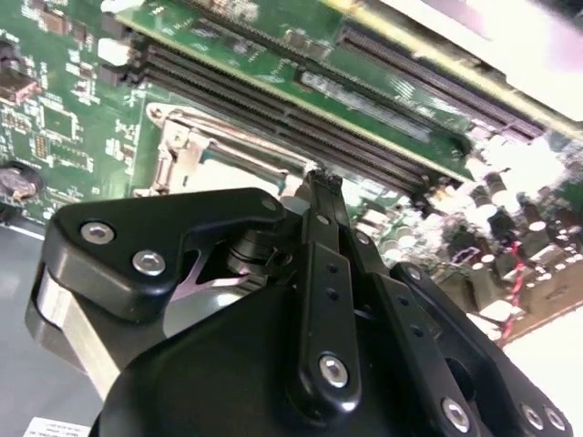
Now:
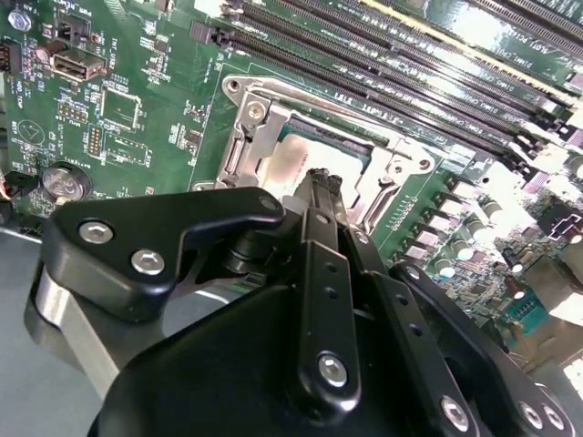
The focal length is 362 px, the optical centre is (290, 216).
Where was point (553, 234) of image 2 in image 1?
[455, 261]
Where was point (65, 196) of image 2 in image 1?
[20, 190]
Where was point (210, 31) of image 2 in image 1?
[118, 76]
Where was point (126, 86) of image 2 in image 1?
[60, 104]
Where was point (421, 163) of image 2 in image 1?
hidden
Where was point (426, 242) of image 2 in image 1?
hidden
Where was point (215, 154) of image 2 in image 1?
[148, 167]
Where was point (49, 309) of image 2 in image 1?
on the gripper
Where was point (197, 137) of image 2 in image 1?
[130, 151]
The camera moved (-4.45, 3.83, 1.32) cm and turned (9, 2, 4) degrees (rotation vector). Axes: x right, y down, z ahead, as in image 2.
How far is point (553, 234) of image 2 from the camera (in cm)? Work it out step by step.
Match in image 1: (455, 261)
Lens distortion: small
Without the rotation = (455, 261) rotated by (-9, -2, -4) degrees = (449, 308)
Parallax in x = 449 - 553 = -104 px
Pixels from centre = 449 - 290 = 159 px
Depth = (focal length * move right - pixels from centre * move ahead) / parallax = (362 * (-4.45) - 159 * 1.32) / (-104) = (-1610.9 - 209.88) / (-104) = -1820.78 / (-104) = 17.5 cm
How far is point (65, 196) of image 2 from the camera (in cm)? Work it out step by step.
Match in image 1: (20, 190)
Lens distortion: small
Without the rotation = (20, 190) rotated by (-9, -2, -4) degrees = (-1, 267)
Parallax in y = 267 - 196 = 71 px
Pixels from centre = 267 - 216 = 51 px
Depth = (focal length * move down - pixels from centre * move ahead) / parallax = (362 * 3.83 - 51 * 1.32) / 71 = (1386.46 - 67.32) / 71 = 1319.14 / 71 = 18.6 cm
